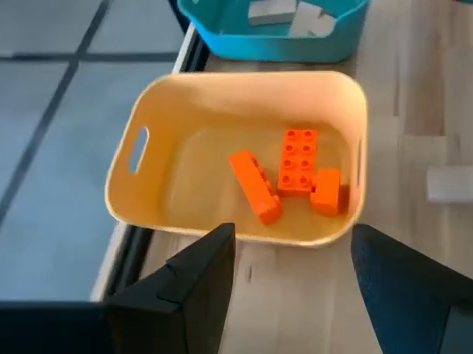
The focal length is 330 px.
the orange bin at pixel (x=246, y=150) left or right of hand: Left.
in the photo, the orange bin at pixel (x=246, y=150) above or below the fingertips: Above.
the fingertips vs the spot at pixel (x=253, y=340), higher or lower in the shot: Higher.
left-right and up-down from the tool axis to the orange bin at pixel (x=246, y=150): 3.3 cm to the left / 2.1 cm down.
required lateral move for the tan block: Right.
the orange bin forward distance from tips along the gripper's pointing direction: 20.5 cm.
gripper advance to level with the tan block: 17.6 cm.
